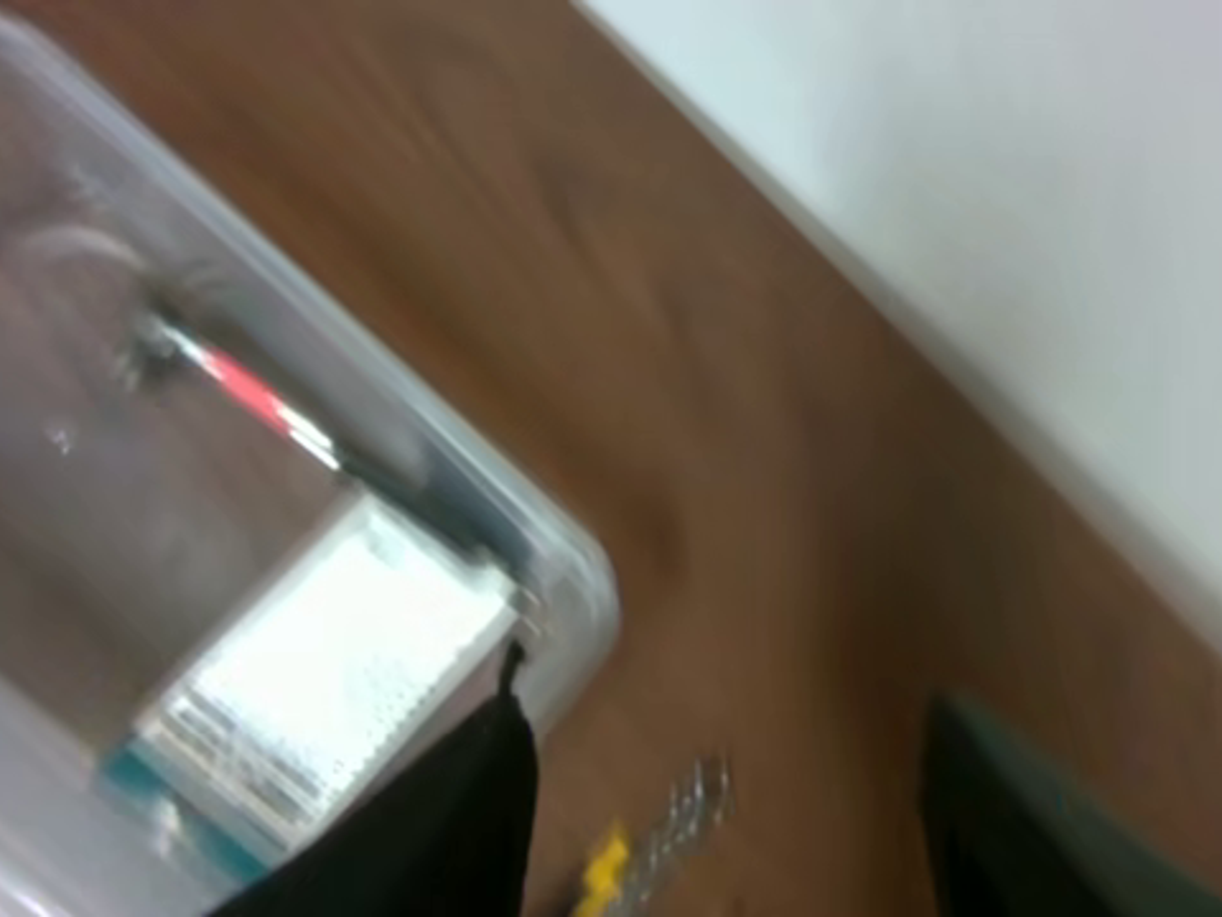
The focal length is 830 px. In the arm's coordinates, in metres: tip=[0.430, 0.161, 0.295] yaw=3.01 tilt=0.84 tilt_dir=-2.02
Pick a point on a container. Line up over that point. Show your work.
Container: pixel (138, 505)
Where the gripper would land: (495, 761)
Error right in the picture ≈ -0.159 m
Error up in the picture ≈ 0.100 m
Picture right, in the arm's axes = (cos(yaw), sin(yaw)) = (cos(3.01), sin(3.01)) = (-0.991, 0.131)
Picture up, in the arm's axes = (-sin(yaw), cos(yaw)) = (-0.131, -0.991)
Move = error right × picture right + error up × picture up = -0.159 × (-0.991, 0.131) + 0.100 × (-0.131, -0.991) = (0.144, -0.120) m
Goal = tip + move = (0.430, 0.161) + (0.144, -0.120) = (0.574, 0.041) m
Distance to move = √(0.144² + (-0.120)²) = 0.187 m
Already lined up (within 0.02 m)? 0.187 ≥ 0.02, so no
